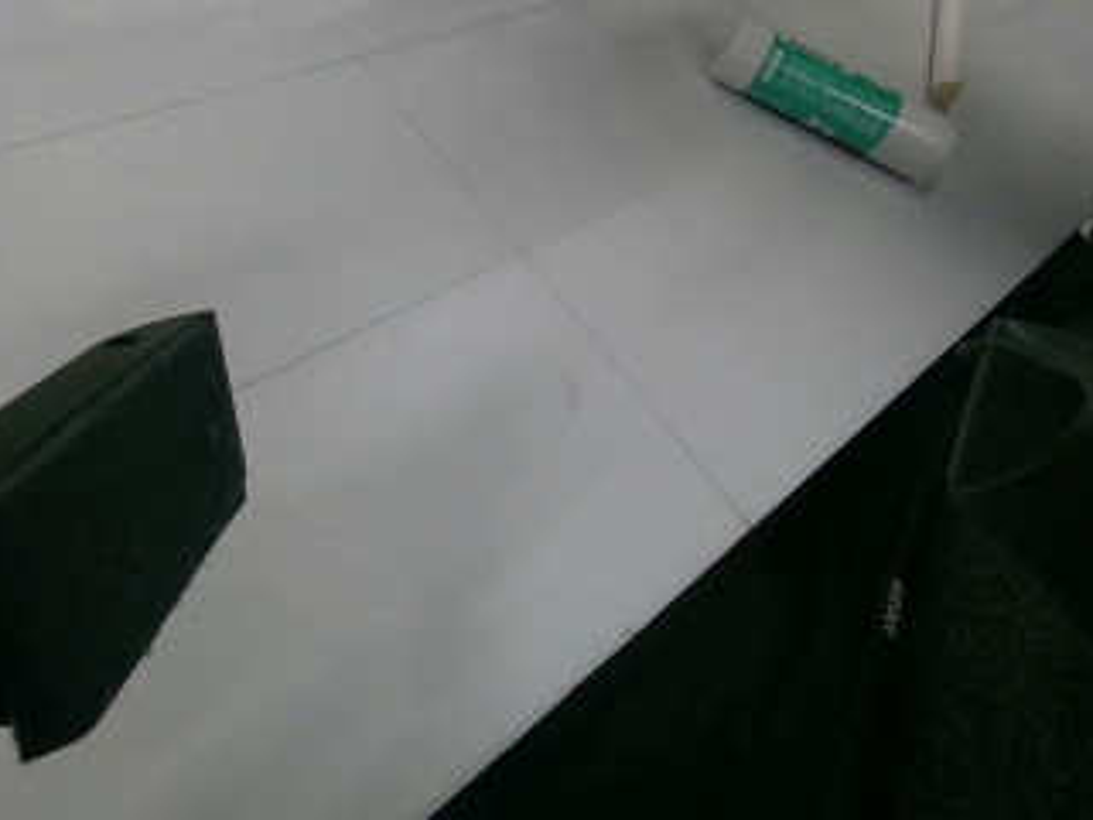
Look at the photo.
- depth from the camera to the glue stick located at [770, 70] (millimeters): 282
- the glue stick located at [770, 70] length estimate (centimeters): 9.6
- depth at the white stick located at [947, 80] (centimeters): 33.3
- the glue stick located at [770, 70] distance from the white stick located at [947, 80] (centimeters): 11.0
